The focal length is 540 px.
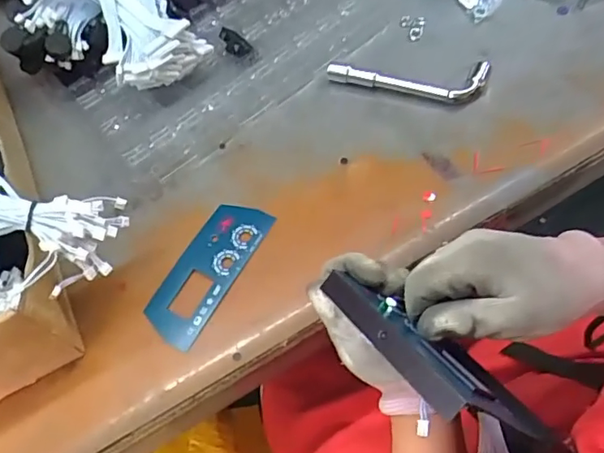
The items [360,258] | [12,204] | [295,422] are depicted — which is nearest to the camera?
[360,258]

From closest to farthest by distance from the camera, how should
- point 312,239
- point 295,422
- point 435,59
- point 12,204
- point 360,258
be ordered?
point 360,258 < point 12,204 < point 312,239 < point 435,59 < point 295,422

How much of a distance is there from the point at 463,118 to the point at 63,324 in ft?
1.37

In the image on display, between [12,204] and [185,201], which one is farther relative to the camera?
[185,201]

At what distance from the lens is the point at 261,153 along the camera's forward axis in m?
0.56

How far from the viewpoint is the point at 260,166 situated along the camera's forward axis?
0.55 meters

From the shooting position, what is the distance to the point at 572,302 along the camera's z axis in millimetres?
316

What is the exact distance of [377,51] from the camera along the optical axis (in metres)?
0.59

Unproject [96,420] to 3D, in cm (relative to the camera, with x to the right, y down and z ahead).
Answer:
(-16.2, 15.3, 42.9)

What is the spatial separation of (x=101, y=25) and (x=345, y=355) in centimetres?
46.0

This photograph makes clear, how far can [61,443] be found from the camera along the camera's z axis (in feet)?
1.39

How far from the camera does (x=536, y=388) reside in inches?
19.46

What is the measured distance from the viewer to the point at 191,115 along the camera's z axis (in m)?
0.58

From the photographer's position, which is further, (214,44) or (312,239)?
(214,44)

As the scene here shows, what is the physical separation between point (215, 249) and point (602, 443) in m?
0.33

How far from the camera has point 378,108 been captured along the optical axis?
0.56 meters

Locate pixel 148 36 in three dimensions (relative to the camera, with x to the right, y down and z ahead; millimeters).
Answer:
(-158, -195, 559)

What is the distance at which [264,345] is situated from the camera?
1.490 feet

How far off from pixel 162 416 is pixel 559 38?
0.53 metres

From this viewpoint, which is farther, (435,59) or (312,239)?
(435,59)

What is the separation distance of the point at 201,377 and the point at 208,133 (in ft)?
0.82

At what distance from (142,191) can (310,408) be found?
31.3 cm

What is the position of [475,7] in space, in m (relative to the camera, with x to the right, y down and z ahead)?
(0.191, -0.241, 0.599)
